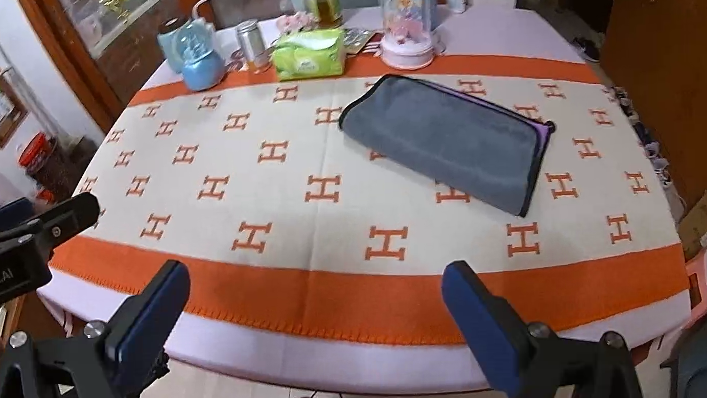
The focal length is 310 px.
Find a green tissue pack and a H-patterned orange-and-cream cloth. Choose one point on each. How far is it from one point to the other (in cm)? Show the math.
Green tissue pack: pixel (302, 55), depth ≈ 56.6 cm
H-patterned orange-and-cream cloth: pixel (299, 232), depth ≈ 39.4 cm
Difference across the image ≈ 29.9 cm
Depth difference = 56.6 − 39.4 = 17.2 cm
Straight-line distance = √(difference across the image² + depth difference²) = √(29.9² + 17.2²) = 34.5 cm
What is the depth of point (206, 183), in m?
0.481
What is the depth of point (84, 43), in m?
1.018
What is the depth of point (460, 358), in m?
0.256
